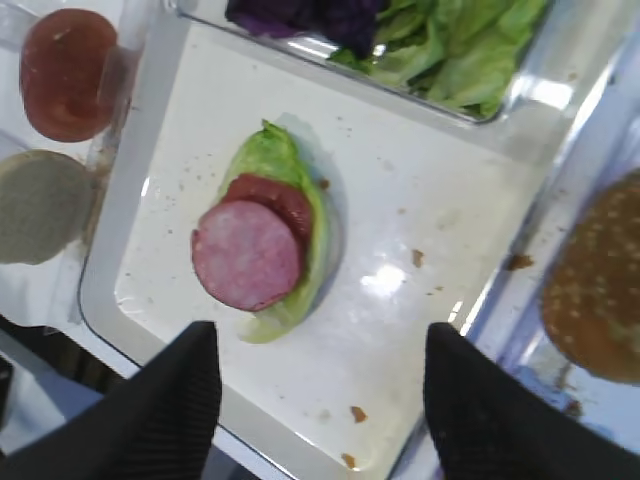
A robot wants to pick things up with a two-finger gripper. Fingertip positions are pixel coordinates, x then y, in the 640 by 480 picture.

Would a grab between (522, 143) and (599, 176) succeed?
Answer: No

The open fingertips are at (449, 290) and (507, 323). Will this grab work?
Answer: Yes

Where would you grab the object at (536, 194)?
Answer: [[491, 222], [542, 245]]

